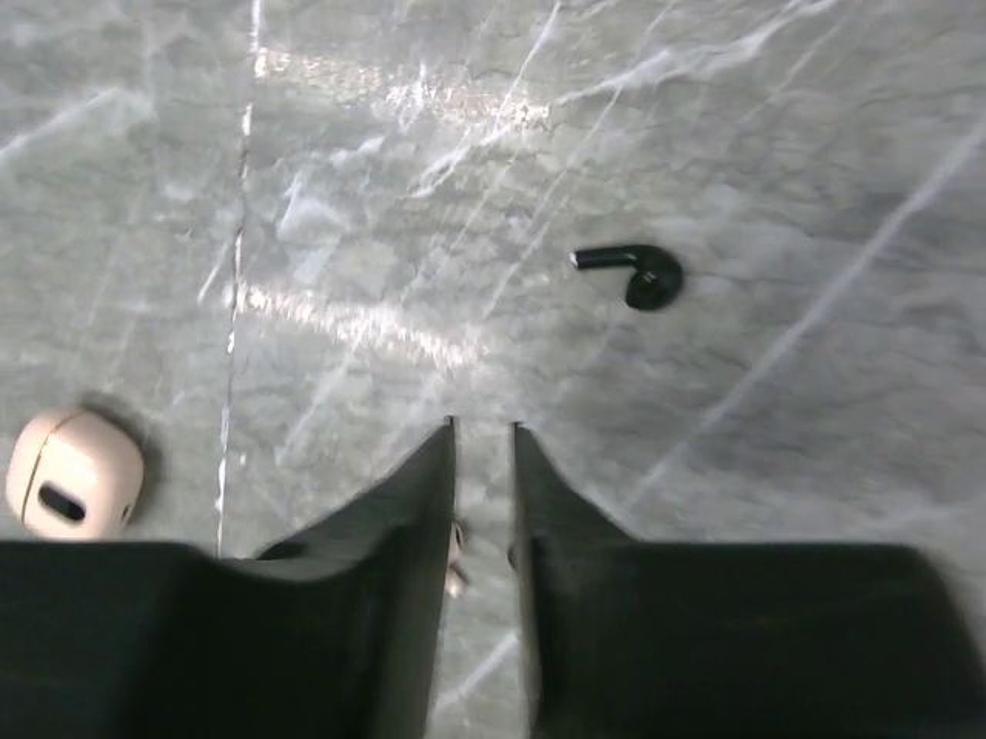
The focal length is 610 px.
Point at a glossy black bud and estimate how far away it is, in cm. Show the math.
Location: (638, 279)
Edges: (628, 244), (628, 307)
Size in pixels = 307 - 244 = 63 px
Actual size ≈ 1.8 cm
Depth = focal length × actual size / size in pixels = 610 × 1.8 / 63 = 17.4 cm
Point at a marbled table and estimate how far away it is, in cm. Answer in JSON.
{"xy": [801, 108], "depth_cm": 15.5}
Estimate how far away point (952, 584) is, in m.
0.18
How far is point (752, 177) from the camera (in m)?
0.16
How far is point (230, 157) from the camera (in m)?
0.19
